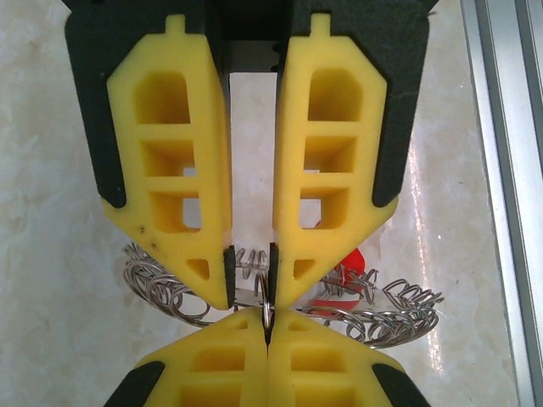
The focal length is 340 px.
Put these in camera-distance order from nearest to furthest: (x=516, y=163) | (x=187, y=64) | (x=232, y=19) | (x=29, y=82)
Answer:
(x=187, y=64) → (x=232, y=19) → (x=516, y=163) → (x=29, y=82)

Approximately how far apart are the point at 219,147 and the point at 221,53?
28 millimetres

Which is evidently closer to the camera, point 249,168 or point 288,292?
point 288,292

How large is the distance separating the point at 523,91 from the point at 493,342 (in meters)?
0.19

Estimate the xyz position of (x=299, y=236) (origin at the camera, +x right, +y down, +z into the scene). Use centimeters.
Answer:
(0.7, 0.7, 7.3)

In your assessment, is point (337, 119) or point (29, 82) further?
point (29, 82)

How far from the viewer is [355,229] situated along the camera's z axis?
7.3 cm

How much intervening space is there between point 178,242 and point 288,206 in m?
0.03

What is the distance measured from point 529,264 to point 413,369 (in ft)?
0.37

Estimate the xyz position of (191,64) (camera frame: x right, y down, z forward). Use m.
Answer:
(-0.014, -0.027, 0.063)

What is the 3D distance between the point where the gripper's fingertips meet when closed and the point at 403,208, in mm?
189

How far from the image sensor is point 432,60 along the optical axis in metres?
0.26

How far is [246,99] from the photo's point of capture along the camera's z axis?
267 millimetres

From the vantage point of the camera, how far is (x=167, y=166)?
3.11 inches

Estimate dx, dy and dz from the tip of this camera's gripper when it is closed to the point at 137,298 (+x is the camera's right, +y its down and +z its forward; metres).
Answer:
(-0.100, 0.038, 0.165)

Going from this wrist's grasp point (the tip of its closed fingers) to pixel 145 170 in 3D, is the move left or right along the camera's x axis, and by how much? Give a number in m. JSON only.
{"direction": "left", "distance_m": 0.026}

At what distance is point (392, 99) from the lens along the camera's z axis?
65mm

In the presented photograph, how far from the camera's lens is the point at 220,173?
71mm

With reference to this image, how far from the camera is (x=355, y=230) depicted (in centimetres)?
7.3

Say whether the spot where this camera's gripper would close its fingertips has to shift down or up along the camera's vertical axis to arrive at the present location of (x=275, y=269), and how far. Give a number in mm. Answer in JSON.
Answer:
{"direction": "up", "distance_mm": 20}

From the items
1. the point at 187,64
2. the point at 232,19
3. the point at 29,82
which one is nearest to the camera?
the point at 187,64

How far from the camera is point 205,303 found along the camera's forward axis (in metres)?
0.26

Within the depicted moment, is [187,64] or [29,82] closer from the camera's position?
[187,64]

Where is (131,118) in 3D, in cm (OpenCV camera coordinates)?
(-2.6, -1.7, 6.5)

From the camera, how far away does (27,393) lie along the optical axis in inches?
10.18

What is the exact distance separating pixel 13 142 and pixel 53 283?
126 millimetres
